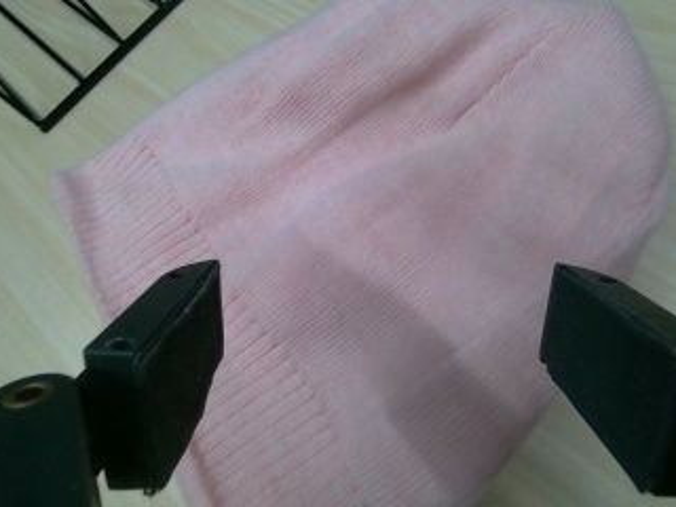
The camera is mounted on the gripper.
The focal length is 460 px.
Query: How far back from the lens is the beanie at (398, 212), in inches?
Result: Approximately 6.8 in
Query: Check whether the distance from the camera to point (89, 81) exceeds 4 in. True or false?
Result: True
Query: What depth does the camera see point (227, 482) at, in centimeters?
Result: Approximately 14.0 cm
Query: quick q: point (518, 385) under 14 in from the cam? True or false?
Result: True
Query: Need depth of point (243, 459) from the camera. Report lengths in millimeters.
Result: Approximately 143 mm
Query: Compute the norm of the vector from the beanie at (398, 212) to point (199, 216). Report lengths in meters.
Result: Approximately 0.080 m
